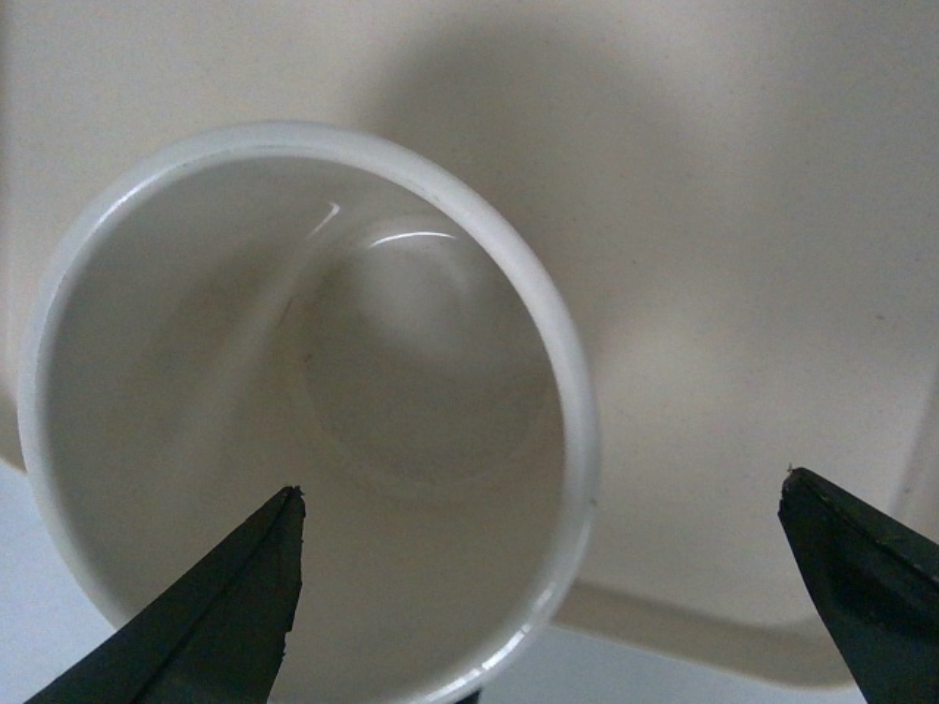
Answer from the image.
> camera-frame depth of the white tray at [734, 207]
around 15.2 cm
